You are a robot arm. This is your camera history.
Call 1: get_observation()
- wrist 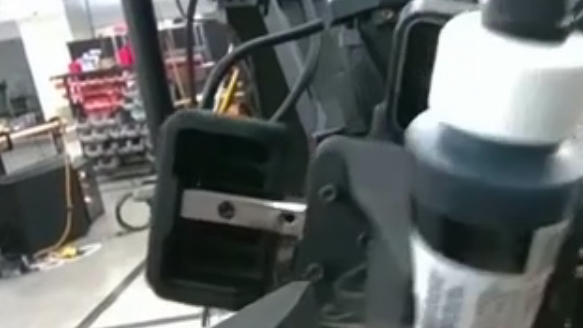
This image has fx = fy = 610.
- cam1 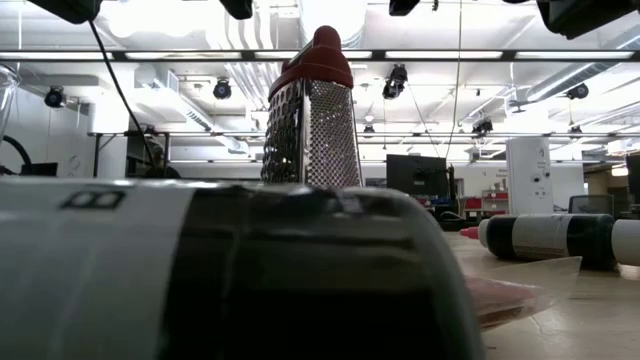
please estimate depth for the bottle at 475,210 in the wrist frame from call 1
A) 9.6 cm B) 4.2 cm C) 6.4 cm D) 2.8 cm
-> A) 9.6 cm
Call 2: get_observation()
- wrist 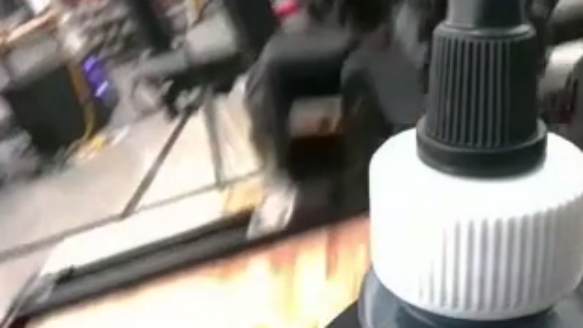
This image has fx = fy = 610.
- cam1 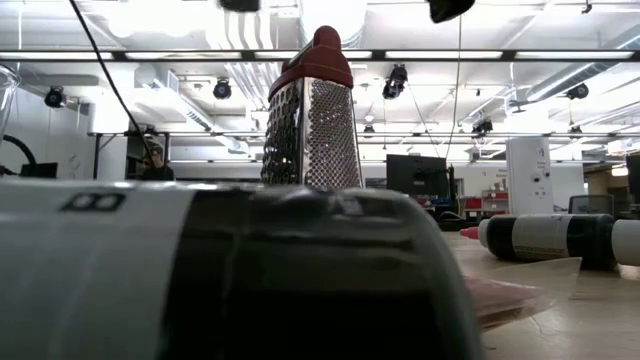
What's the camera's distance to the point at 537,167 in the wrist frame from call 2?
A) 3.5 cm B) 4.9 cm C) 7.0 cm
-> C) 7.0 cm
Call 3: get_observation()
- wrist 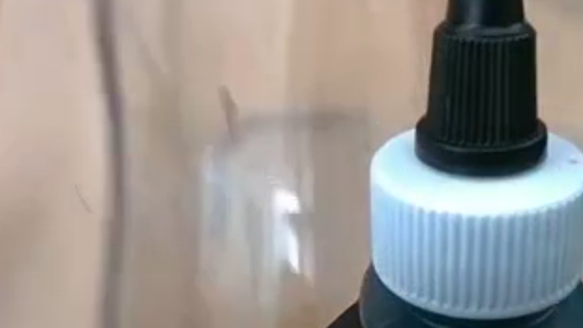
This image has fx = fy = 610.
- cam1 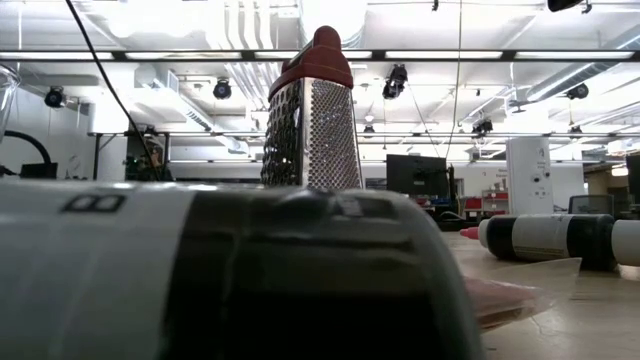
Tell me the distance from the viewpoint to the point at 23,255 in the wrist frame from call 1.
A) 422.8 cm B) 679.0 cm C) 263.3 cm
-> A) 422.8 cm
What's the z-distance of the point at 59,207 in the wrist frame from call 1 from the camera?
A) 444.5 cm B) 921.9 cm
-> A) 444.5 cm
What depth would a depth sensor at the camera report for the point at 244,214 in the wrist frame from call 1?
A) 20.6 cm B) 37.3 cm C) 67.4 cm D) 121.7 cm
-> A) 20.6 cm
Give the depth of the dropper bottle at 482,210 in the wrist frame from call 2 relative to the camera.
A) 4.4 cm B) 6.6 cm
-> B) 6.6 cm
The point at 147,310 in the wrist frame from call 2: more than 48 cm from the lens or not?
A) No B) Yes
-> B) Yes
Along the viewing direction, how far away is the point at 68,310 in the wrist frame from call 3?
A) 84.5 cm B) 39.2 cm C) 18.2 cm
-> C) 18.2 cm
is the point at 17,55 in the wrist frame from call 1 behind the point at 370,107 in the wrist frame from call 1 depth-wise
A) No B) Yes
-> B) Yes
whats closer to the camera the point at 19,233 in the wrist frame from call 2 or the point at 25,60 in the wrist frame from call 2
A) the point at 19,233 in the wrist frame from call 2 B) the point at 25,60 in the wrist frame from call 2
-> A) the point at 19,233 in the wrist frame from call 2
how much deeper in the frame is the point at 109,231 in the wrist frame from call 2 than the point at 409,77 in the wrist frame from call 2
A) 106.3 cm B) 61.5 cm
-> B) 61.5 cm
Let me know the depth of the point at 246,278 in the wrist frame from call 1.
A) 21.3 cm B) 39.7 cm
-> A) 21.3 cm
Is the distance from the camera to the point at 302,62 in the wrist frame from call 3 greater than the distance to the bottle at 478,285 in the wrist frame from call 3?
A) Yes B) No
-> A) Yes
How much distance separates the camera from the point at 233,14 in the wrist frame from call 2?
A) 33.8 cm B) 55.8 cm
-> B) 55.8 cm
